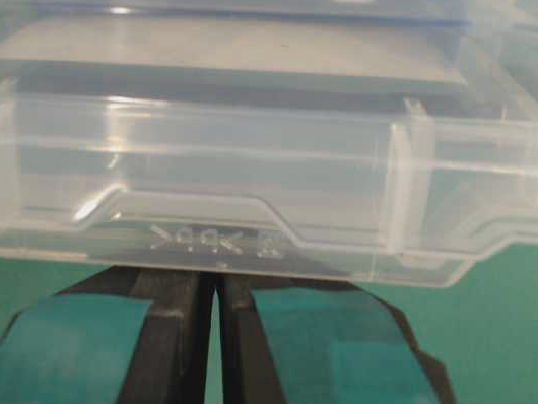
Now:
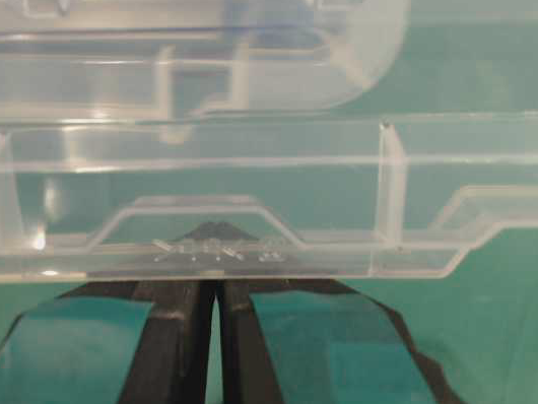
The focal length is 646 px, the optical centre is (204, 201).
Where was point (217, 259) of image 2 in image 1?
moved
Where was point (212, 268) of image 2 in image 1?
moved
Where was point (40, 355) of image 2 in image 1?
moved
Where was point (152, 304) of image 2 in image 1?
on the gripper
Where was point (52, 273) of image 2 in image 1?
moved
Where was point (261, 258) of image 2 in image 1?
moved
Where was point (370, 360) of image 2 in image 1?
on the gripper
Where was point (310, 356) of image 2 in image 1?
on the gripper
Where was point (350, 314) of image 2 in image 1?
on the gripper
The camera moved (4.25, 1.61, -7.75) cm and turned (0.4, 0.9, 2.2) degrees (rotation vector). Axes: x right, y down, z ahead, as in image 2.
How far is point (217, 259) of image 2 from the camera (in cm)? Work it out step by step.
Match in image 1: it moved, so can't triangulate
Depth ≈ 10.7 cm
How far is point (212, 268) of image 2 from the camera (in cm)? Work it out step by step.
Match in image 1: it moved, so can't triangulate
Depth ≈ 10.7 cm
